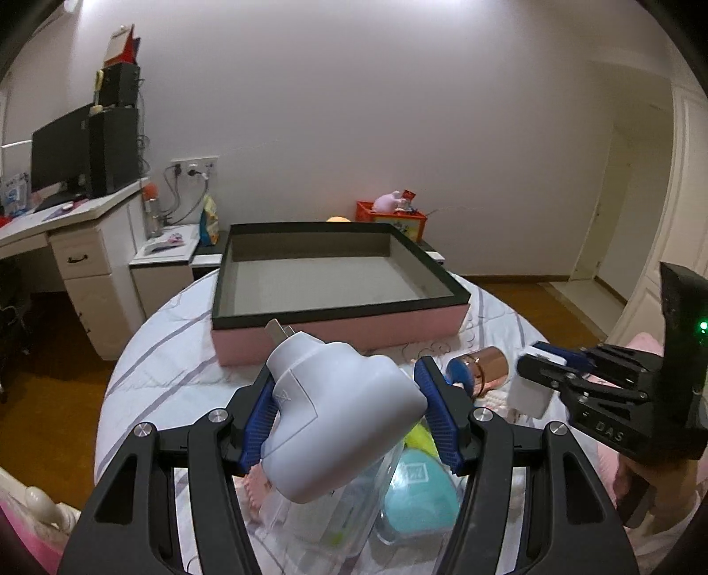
The depth of the spot at (528, 280) is eighty-six inches.
In camera coordinates, the spot at (334, 453) has a depth of three inches.
The range from the camera to the spot at (141, 359) is nine inches.
In this image, the depth of the spot at (525, 224) is roughly seventy-two inches.
